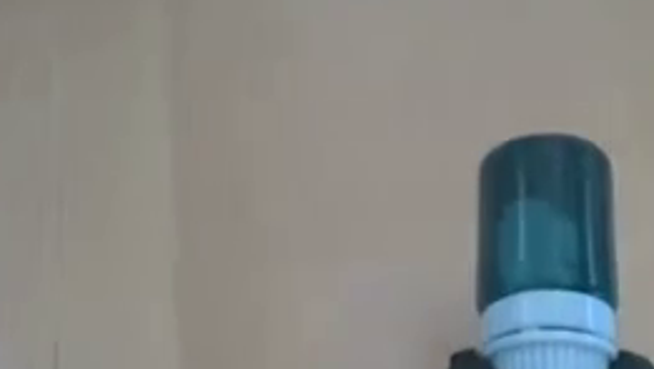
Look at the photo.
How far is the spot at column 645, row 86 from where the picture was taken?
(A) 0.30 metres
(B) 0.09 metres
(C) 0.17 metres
C
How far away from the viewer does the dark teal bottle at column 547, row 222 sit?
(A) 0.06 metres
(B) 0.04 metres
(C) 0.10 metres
C
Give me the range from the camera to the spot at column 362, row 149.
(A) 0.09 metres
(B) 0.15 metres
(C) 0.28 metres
B
